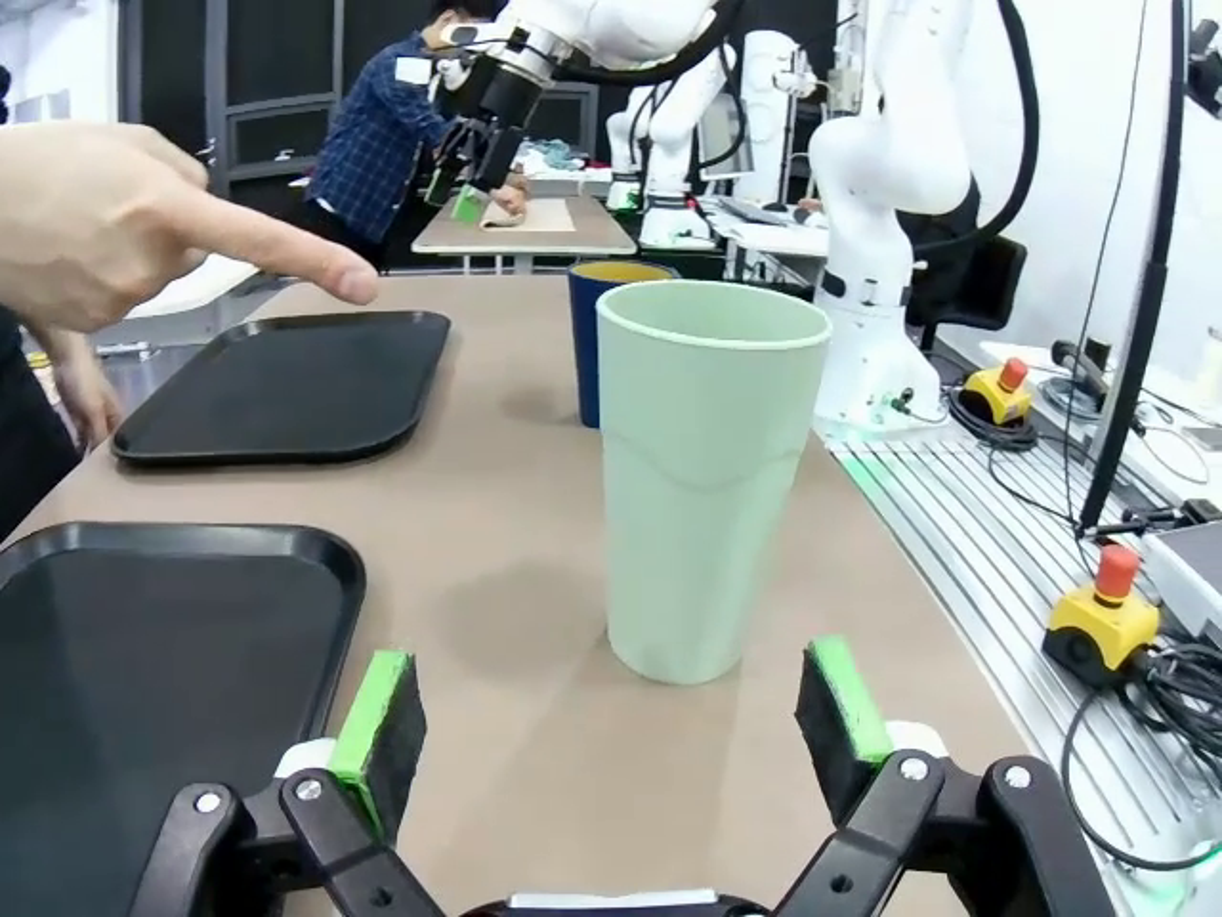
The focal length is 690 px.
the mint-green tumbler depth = 21.6 cm.
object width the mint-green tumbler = 7.1 cm.
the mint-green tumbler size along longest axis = 17.0 cm.
